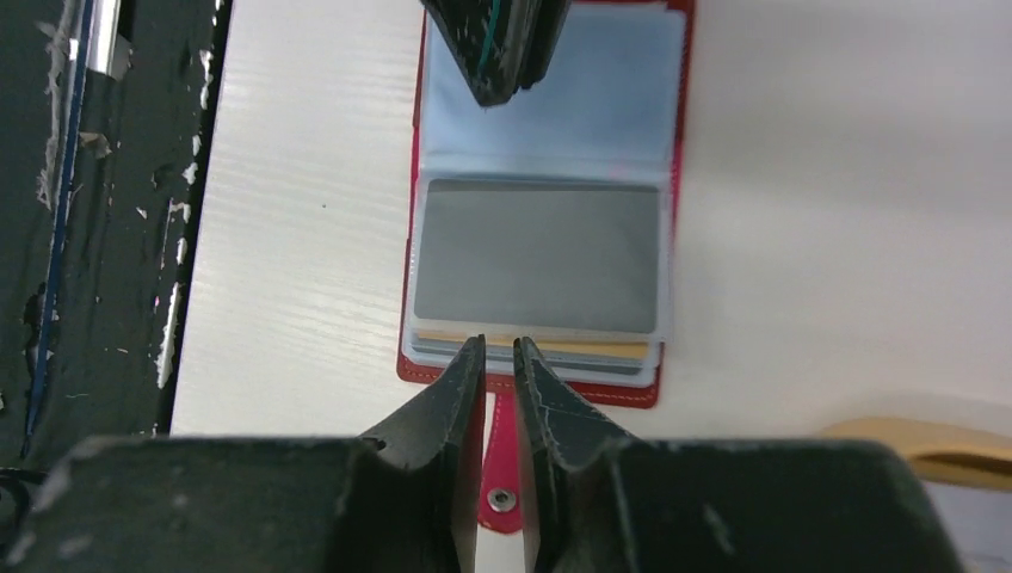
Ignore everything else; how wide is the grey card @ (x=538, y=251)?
5.3cm
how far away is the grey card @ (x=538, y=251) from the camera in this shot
18.8cm
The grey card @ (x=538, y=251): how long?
8.7cm
